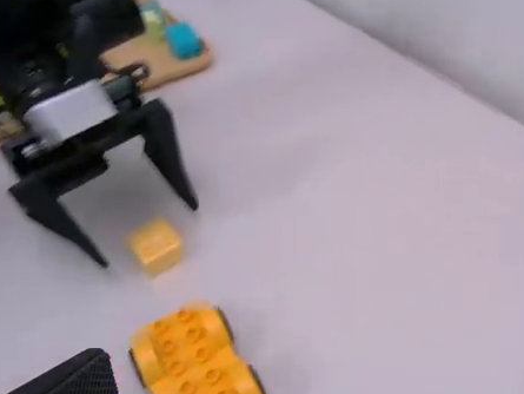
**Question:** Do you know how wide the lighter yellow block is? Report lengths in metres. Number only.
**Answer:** 0.03

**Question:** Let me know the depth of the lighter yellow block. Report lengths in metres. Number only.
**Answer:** 0.35

